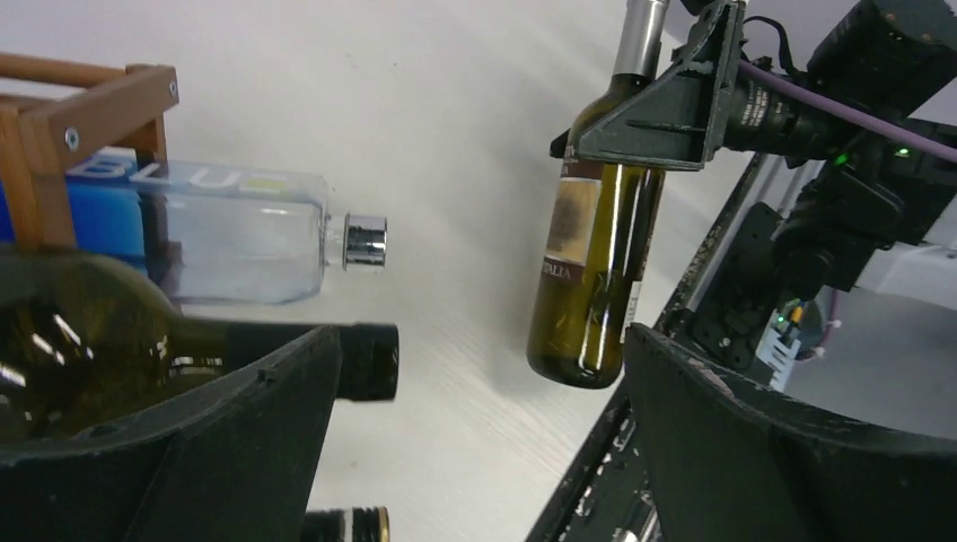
the labelled bottle at pixel (227, 230) side relative to gripper (left/right) = left
side offset the rack at pixel (54, 130) = left by 15 centimeters
end effector to the rack at pixel (54, 130) axial = 6 centimeters
